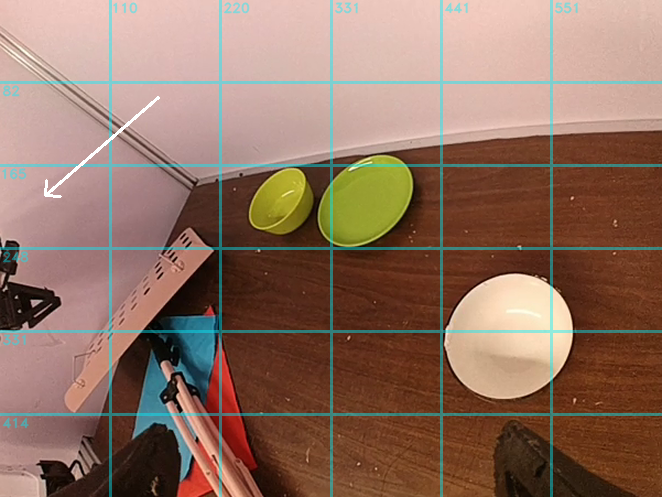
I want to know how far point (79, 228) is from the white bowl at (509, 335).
33.8 in

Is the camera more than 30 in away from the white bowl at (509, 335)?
no

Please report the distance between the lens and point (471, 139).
18.9 in

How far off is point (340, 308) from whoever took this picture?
18.6 in

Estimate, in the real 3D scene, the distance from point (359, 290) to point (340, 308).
1.3 in

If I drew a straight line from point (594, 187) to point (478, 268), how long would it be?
6.6 in

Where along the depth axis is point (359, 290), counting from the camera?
18.5 in

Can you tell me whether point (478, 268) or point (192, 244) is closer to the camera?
point (478, 268)

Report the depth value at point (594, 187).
13.6 in

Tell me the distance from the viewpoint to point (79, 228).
28.6 in

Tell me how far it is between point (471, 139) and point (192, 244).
20.4 in

